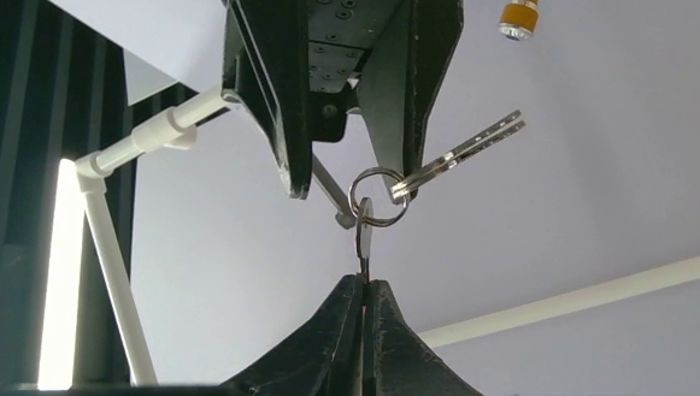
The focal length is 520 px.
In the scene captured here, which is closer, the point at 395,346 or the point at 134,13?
the point at 395,346

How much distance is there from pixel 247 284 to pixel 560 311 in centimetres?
51.5

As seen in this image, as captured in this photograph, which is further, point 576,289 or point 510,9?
point 576,289

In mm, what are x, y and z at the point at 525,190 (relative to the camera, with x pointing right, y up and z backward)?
(249, 10, -712)

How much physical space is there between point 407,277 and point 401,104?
0.619 m

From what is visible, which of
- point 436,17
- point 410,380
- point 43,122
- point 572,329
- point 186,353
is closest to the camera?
point 410,380

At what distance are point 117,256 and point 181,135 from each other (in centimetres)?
18.7

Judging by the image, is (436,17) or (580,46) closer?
(436,17)

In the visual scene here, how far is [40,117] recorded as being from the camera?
6.307 feet

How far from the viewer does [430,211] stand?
2.562ft

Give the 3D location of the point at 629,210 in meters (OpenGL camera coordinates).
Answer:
(0.360, -0.015, -0.634)

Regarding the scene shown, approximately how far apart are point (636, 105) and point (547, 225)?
0.655 ft

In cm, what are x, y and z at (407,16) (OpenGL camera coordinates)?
(2.1, 6.6, -18.7)

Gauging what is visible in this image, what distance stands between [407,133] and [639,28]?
2.201 ft

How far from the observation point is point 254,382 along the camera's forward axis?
7.5cm

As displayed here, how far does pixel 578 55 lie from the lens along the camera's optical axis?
28.26 inches

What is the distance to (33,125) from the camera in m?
1.886

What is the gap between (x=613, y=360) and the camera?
0.604 metres

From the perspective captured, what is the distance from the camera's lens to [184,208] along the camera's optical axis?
1018 millimetres

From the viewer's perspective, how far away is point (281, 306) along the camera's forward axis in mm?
858

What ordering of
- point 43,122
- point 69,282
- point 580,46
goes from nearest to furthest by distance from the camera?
point 580,46 → point 69,282 → point 43,122

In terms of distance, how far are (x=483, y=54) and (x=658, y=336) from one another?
1.555 feet

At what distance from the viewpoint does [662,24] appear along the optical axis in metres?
0.668
